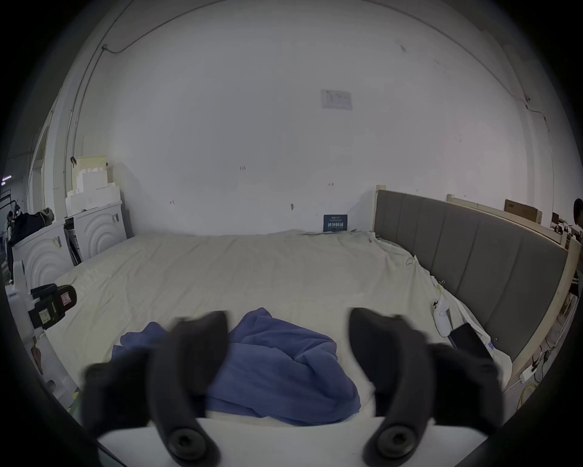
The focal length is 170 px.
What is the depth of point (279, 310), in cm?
45.9
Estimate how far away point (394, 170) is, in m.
1.093
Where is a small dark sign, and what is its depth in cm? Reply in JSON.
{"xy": [332, 223], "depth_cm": 121.6}
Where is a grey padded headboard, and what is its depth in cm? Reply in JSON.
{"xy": [442, 237], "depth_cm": 46.4}
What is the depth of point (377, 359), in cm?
6.5
